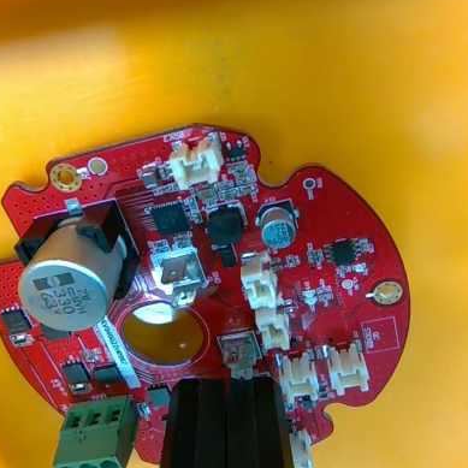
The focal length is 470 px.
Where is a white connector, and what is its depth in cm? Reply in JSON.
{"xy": [197, 157], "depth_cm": 9.0}
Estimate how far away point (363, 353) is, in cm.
11.2
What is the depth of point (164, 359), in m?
0.11
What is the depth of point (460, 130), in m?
0.10
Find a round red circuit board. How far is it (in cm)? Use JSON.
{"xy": [314, 277], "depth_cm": 10.4}
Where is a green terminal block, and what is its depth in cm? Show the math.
Location: (95, 437)
Endpoints: (58, 443), (136, 433)
Size in pixels = √((136 - 58)² + (443 - 433)²) = 79 px
True size ≈ 1.8 cm
Distance from the camera = focal length × true size / size in pixels = 470 × 1.8 / 79 = 10.7 cm
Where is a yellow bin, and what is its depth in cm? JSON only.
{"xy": [408, 12], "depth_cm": 9.3}
